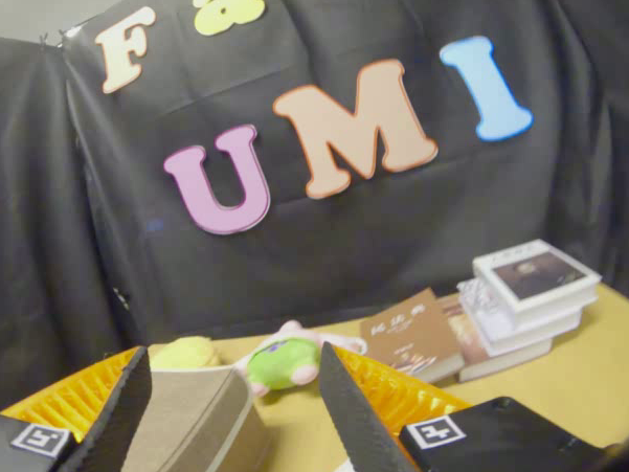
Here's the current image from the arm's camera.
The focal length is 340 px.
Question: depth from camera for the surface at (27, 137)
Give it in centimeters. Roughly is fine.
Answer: Roughly 77cm.

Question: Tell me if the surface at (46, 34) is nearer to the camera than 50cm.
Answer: No.

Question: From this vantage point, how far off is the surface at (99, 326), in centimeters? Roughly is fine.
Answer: Roughly 90cm.

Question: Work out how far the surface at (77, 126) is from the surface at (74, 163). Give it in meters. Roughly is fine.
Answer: Roughly 0.18m.

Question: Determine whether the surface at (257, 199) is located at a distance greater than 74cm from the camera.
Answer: Yes.

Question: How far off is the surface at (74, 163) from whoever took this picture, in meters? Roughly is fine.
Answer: Roughly 0.94m.

